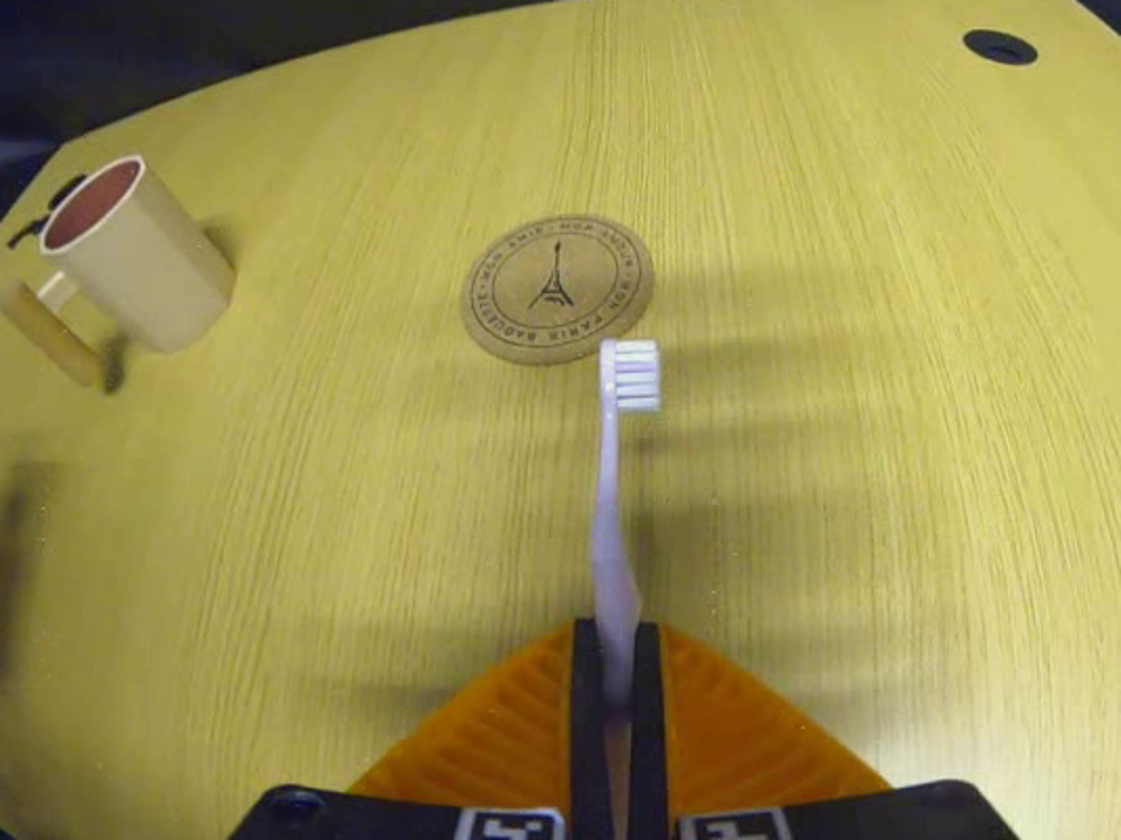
To push the beige cup off the nearer of the photo's left and right edges, which side of it do I poke, left or right?
right
The beige cup would end up on which side, left or right, if the picture were turned through 180°?
right
